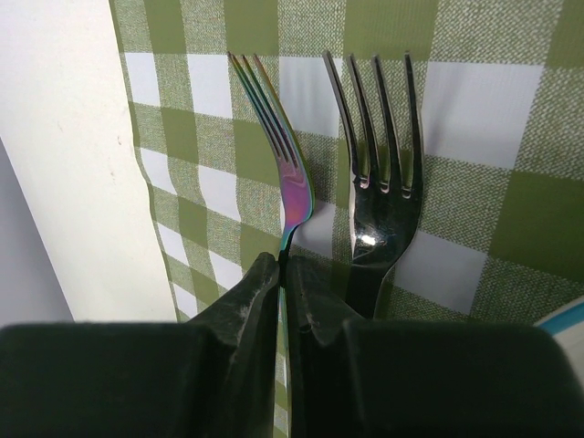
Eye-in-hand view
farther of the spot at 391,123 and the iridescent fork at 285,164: The iridescent fork at 285,164
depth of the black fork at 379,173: 10.8 cm
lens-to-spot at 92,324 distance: 3.3 cm
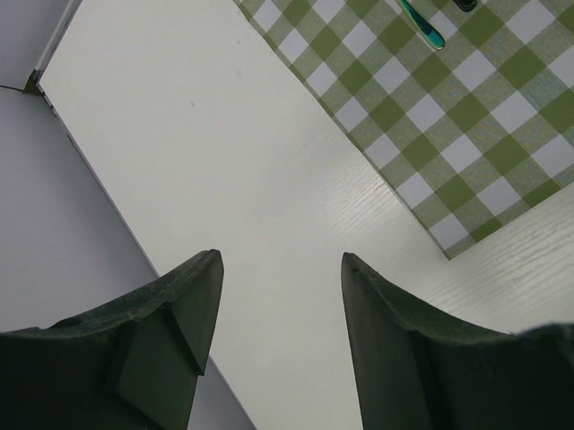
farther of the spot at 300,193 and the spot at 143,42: The spot at 143,42
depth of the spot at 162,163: 45.5 cm
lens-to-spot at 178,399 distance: 9.5 cm
